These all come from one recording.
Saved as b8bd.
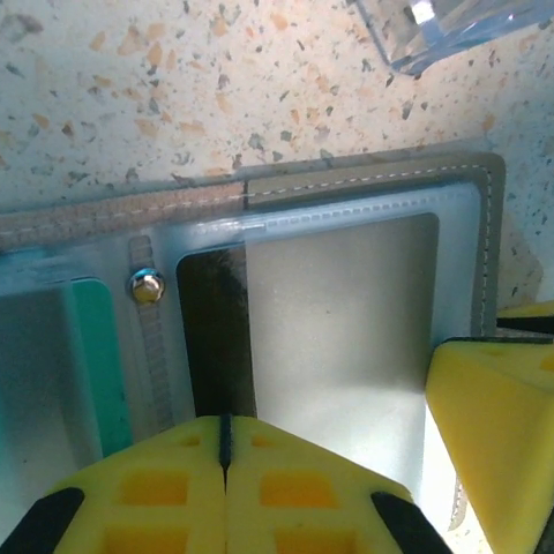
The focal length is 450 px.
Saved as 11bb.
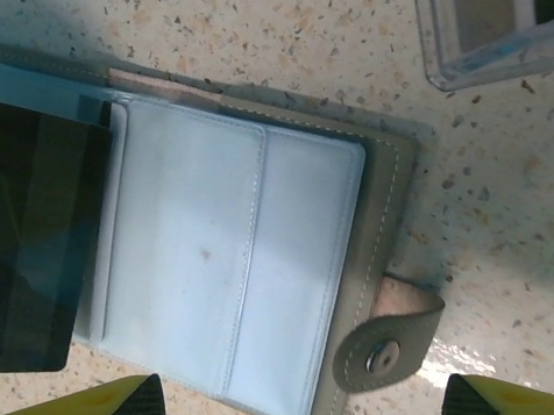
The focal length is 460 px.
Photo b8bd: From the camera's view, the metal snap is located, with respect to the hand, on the left.
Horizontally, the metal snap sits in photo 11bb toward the right.
